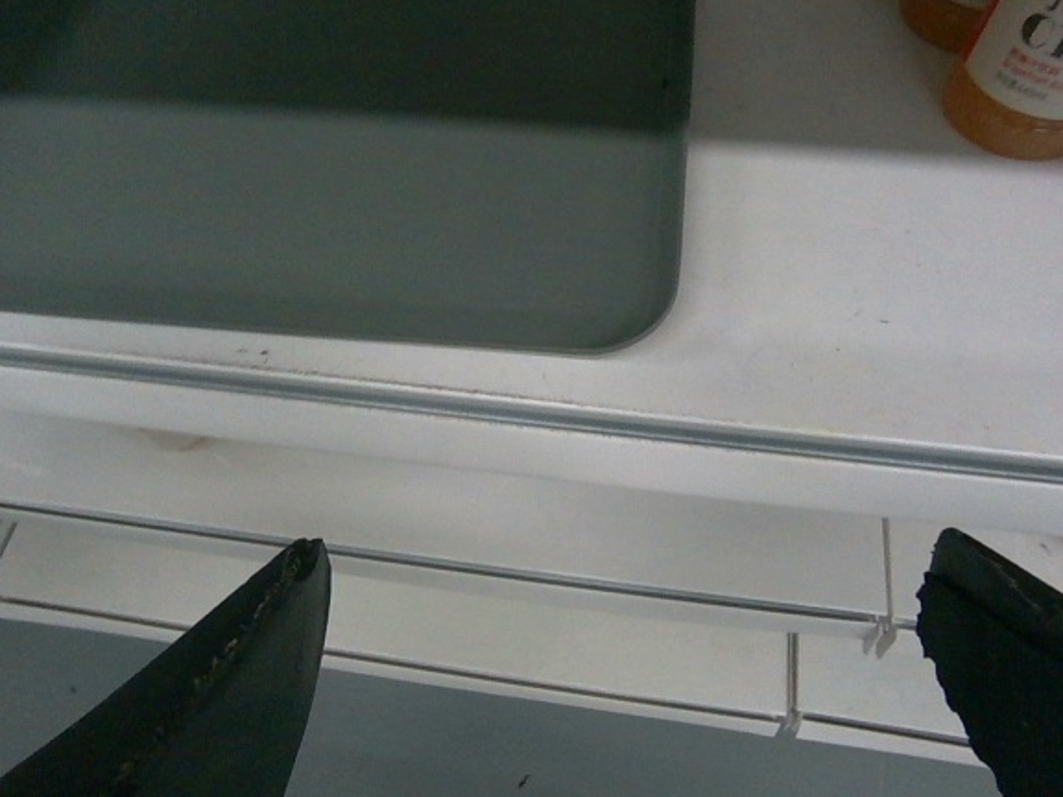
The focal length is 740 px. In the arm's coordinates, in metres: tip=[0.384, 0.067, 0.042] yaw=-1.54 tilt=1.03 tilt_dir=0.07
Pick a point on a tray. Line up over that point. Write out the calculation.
Tray: pixel (386, 137)
Where the gripper would land: (613, 684)
Gap right in the image: about -0.093 m
Gap up in the image: about 0.223 m
Image right, in the arm's axes = (cos(yaw), sin(yaw)) = (cos(-1.54), sin(-1.54)) = (0.031, -1.000)
Image up, in the arm's axes = (-sin(yaw), cos(yaw)) = (1.000, 0.031)
Move = gap right * image right + gap up * image up = -0.093 * (0.031, -1.000) + 0.223 * (1.000, 0.031) = (0.220, 0.100) m
Target = tip + move = (0.384, 0.067) + (0.220, 0.100) = (0.604, 0.167) m
Length of the move = sqrt(0.220^2 + 0.100^2) = 0.242 m
Lined up to begin with (within 0.02 m)? 0.242 >= 0.02, so no
